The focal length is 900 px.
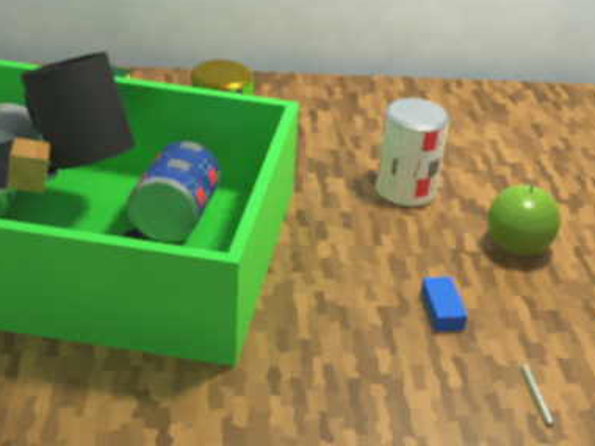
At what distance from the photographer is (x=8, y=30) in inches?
51.68

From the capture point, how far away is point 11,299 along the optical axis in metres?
0.833

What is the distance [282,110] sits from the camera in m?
1.005

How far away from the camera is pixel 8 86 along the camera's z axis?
104.9 centimetres

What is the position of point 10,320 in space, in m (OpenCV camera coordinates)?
(-0.263, 0.089, 0.848)

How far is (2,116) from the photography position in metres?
1.007

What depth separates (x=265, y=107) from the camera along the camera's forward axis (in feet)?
3.302

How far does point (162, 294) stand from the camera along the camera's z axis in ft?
2.624

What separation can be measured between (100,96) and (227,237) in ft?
0.655

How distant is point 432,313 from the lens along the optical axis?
896 mm

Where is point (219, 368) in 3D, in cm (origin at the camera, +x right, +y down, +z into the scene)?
(-7.0, 13.3, 83.1)

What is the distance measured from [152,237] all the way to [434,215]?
0.330m

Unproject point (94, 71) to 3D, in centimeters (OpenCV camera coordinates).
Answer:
(-20.1, -15.1, 91.5)

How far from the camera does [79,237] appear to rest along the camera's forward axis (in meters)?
0.782
